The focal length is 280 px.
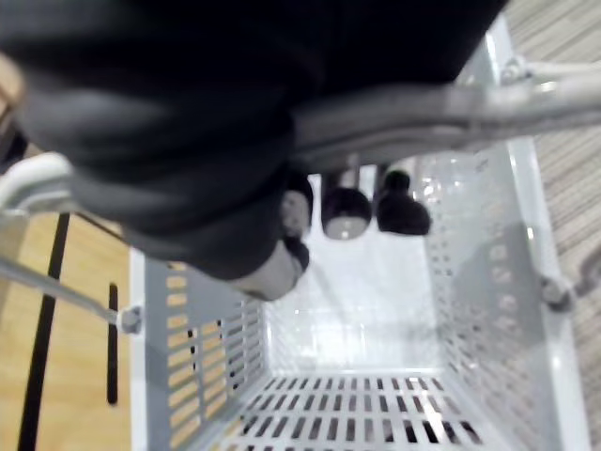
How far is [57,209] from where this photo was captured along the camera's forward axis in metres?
0.09

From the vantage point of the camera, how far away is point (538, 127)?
0.215 ft

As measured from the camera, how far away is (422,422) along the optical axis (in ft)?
0.75

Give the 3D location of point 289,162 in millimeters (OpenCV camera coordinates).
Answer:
(-1, -19, 73)

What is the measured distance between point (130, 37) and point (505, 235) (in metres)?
0.17

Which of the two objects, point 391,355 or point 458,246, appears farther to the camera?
point 391,355

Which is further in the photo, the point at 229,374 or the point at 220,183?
the point at 229,374

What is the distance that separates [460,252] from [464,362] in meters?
0.10

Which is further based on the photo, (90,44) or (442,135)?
(442,135)

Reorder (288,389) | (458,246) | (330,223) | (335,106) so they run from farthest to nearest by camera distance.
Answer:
(288,389), (458,246), (330,223), (335,106)

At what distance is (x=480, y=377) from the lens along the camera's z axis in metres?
0.21

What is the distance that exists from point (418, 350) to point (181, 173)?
34.0cm

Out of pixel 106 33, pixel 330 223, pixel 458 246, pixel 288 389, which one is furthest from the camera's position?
pixel 288 389

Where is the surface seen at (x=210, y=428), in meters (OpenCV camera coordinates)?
(-0.069, 0.162, 0.239)

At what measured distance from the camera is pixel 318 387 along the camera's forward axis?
0.30 meters

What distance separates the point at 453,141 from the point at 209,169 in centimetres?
5.8

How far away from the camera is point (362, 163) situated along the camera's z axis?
0.255ft

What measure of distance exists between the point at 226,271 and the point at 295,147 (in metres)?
0.04

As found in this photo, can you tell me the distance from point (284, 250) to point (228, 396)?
0.24 metres

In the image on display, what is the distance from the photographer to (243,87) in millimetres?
47

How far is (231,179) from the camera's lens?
0.06 m

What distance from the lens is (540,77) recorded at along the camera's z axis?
79mm

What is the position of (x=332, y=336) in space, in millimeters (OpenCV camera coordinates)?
(49, 122, 345)
